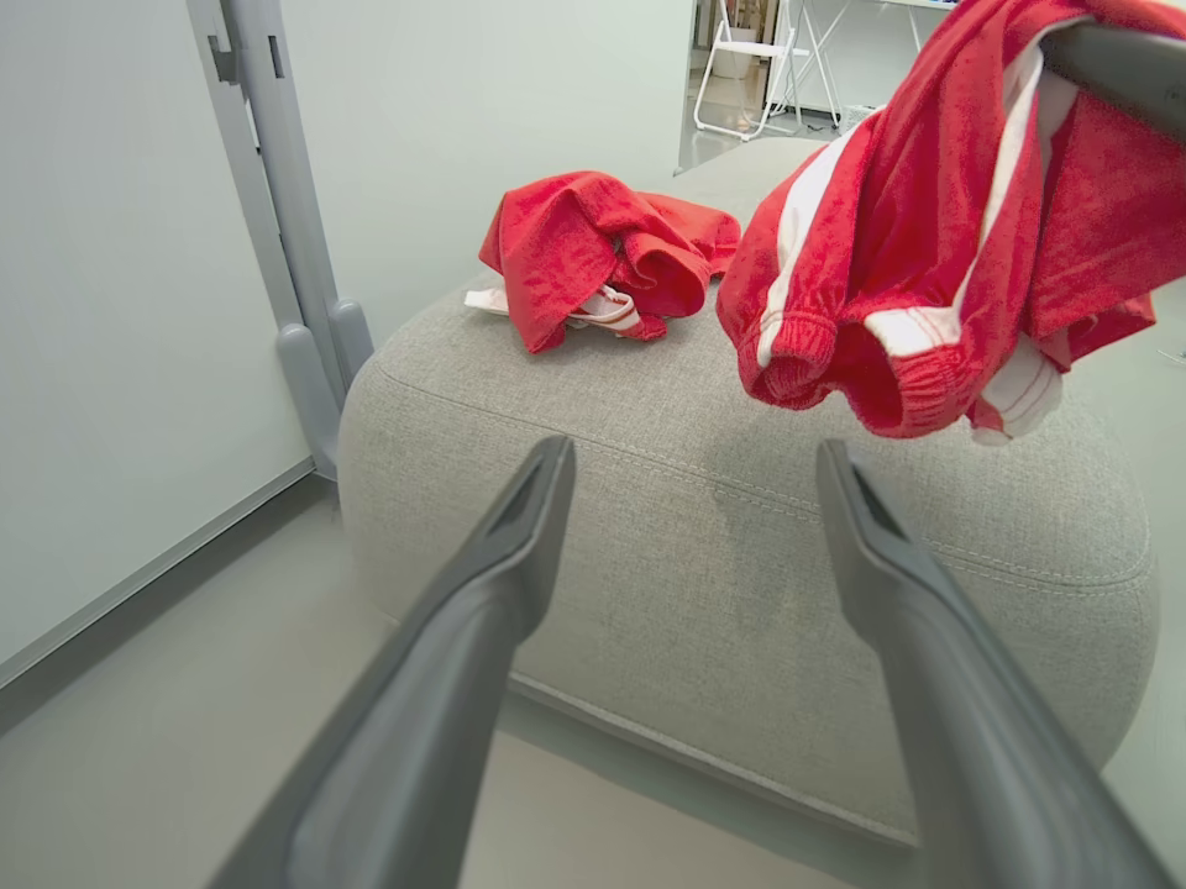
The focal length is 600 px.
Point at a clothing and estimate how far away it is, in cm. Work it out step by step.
Pixel: (959, 251)
Edges: (883, 109), (1099, 346)
Apparent size = sqrt((1099 - 883)^2 + (346 - 109)^2) = 321 px
True size: about 12.3 cm
Depth = focal length * true size / apparent size = 600 * 12.3 / 321 = 23.0 cm
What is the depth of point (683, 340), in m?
0.412
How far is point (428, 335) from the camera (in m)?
0.428
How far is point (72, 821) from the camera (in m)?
0.432
